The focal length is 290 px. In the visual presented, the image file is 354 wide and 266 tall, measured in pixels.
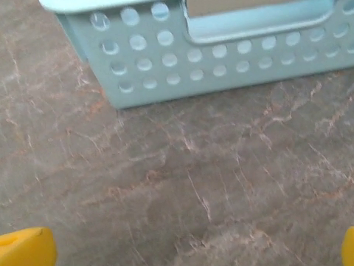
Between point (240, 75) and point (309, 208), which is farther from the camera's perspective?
point (240, 75)

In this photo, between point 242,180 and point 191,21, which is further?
point 191,21

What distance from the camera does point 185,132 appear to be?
7.22 inches

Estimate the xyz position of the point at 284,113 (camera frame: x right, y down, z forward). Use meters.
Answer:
(0.069, -0.013, 0.181)

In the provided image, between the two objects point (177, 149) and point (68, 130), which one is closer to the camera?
point (177, 149)

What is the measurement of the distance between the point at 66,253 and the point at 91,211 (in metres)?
0.023

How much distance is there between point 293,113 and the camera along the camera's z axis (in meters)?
0.180

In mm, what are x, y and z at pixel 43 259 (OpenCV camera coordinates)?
(-41, 39, 91)

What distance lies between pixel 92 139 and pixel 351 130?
0.162 meters

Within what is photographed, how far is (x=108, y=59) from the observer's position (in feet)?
0.517

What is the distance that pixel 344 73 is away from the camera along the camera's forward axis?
19.4 cm

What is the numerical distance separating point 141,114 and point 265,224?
10.5 centimetres

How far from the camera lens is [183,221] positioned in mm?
149

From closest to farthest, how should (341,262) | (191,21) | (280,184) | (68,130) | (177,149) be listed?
(341,262) < (280,184) < (177,149) < (68,130) < (191,21)

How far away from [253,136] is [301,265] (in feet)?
0.247

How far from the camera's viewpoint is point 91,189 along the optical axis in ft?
0.554

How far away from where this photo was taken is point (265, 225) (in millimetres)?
142

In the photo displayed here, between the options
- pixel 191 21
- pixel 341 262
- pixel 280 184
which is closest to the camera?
pixel 341 262

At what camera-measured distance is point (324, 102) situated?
181 millimetres

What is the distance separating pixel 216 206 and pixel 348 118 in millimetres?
101

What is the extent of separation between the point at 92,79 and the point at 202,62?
0.319 ft

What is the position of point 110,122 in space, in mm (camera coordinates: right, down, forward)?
(-44, -7, 197)

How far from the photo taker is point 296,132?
0.172m
